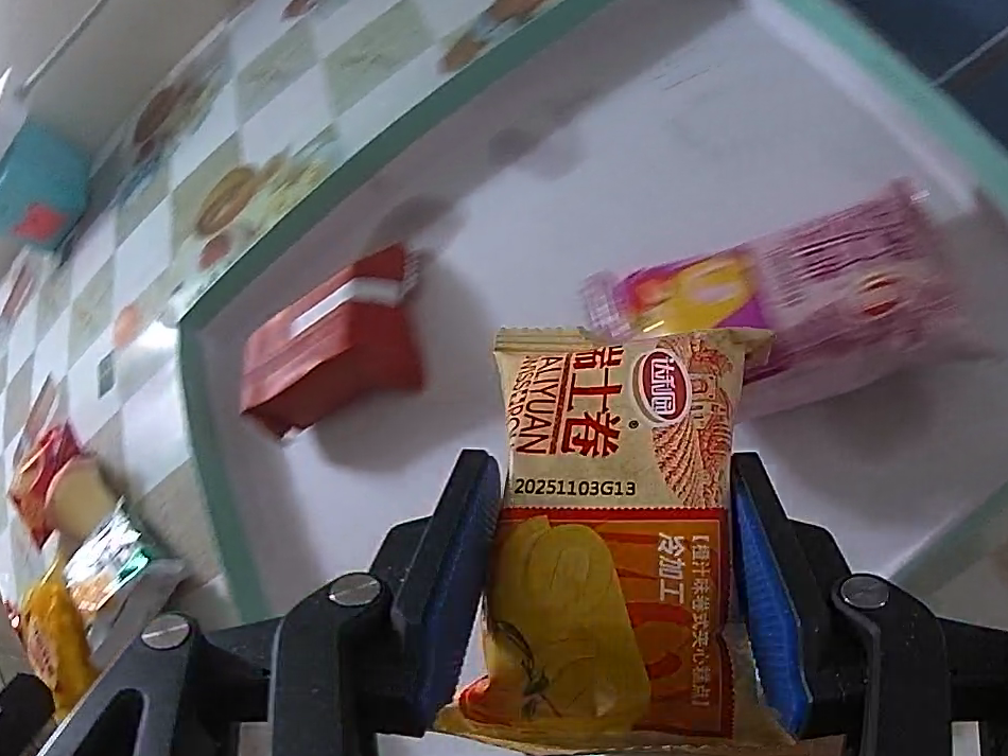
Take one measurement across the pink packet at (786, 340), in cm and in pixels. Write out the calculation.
Physical size ≈ 4.6 cm
Endpoints: (755, 240), (806, 402)
Apparent size = √((806 − 755)² + (402 − 240)²) = 170 px
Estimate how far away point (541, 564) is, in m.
0.099
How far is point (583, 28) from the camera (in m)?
0.253
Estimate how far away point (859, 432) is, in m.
0.178
